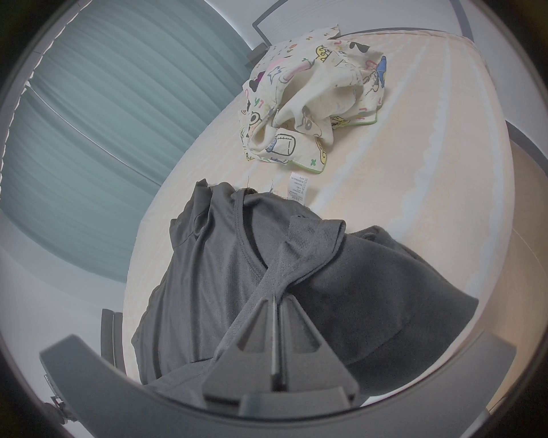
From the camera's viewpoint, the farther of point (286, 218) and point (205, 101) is point (205, 101).
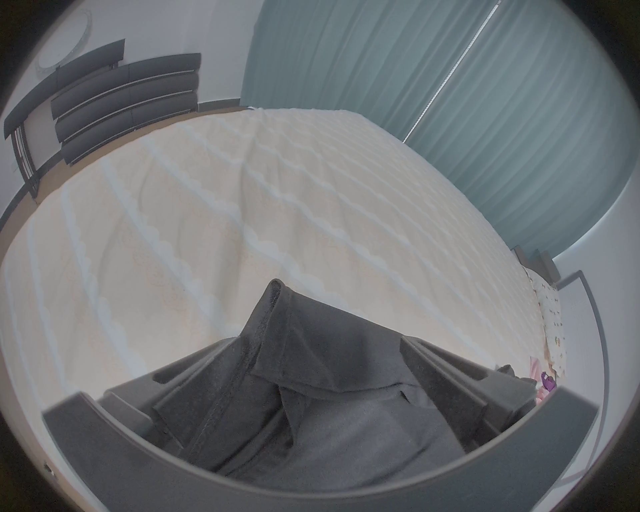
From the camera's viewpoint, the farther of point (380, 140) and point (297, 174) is point (380, 140).
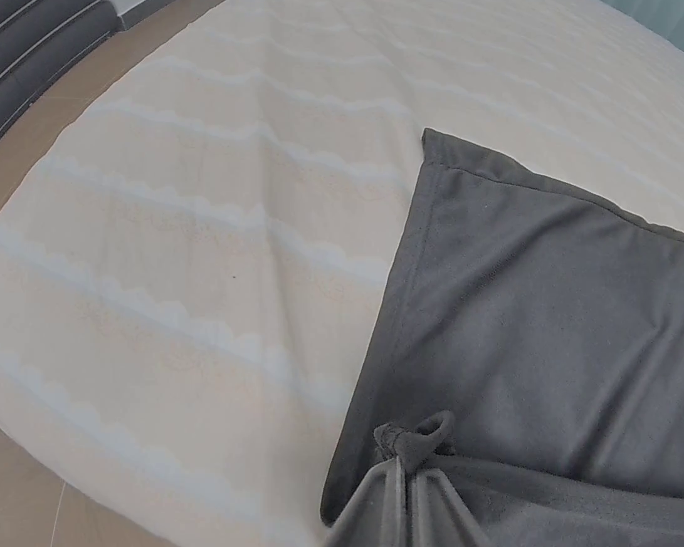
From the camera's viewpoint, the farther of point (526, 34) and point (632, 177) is point (526, 34).
